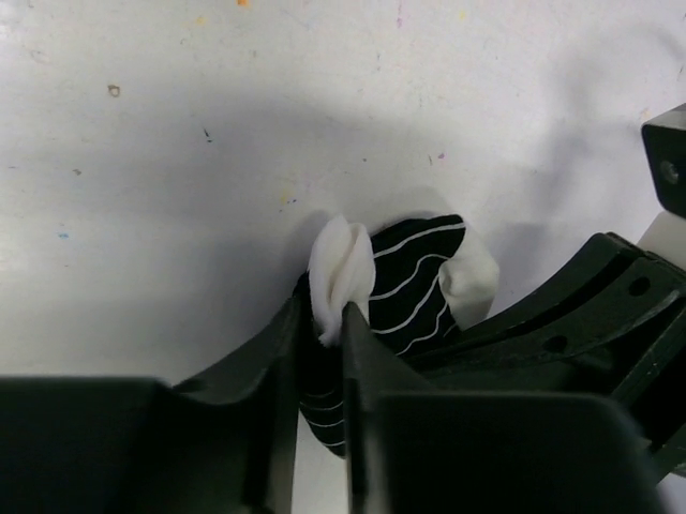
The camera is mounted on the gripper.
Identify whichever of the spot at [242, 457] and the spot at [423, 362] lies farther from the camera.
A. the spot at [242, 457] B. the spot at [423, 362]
B. the spot at [423, 362]
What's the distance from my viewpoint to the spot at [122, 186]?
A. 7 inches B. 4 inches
B. 4 inches
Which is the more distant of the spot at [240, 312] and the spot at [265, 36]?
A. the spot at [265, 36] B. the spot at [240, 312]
B. the spot at [240, 312]
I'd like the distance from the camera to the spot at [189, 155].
5 inches
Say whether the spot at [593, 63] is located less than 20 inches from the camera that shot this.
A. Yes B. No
A. Yes
